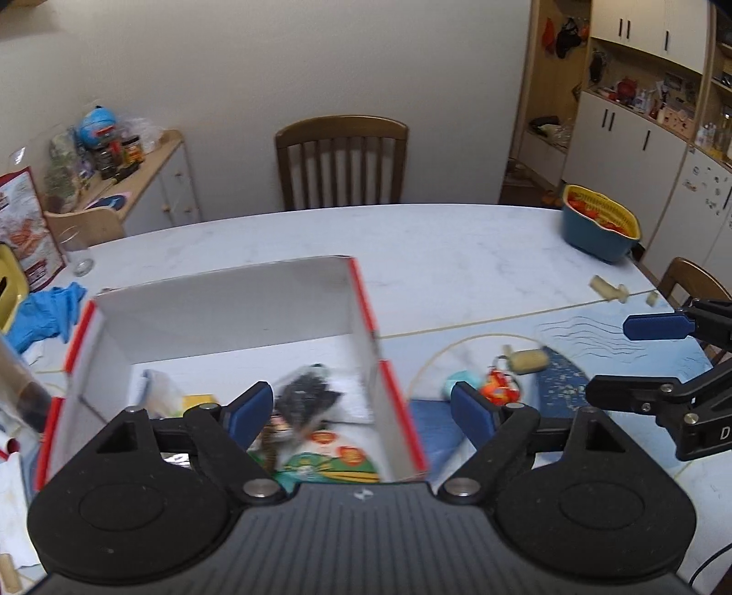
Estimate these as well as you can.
For the desk at pixel (x=458, y=247) versus point (x=347, y=175), closer to the camera is the desk at pixel (x=458, y=247).
Of the green printed pack at pixel (x=330, y=462) and the cork roll at pixel (x=529, y=360), the camera is closer to the green printed pack.
From the viewpoint of this photo, the box at pixel (x=220, y=316) is 33.2 centimetres away.
In terms of distance to the camera, between the black bag at pixel (x=307, y=394) and point (x=320, y=202) the larger belongs to point (x=320, y=202).
The additional distance from the camera to point (x=176, y=447), beyond point (x=248, y=479), is 2.7 centimetres.
